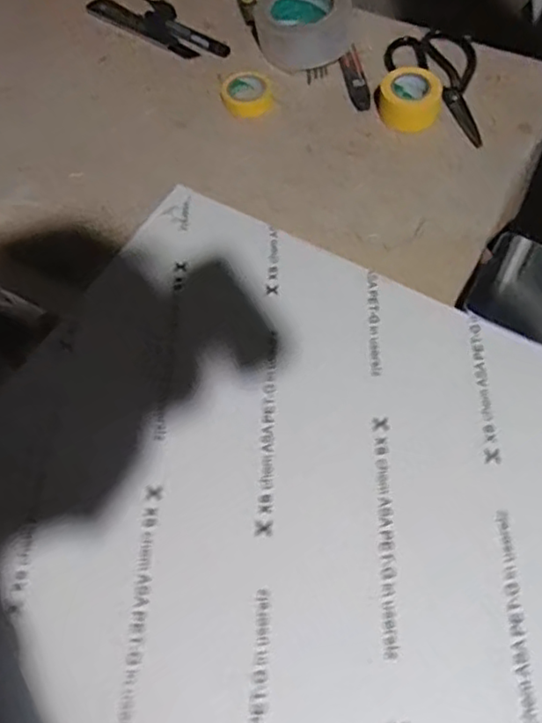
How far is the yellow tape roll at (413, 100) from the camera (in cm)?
71.1
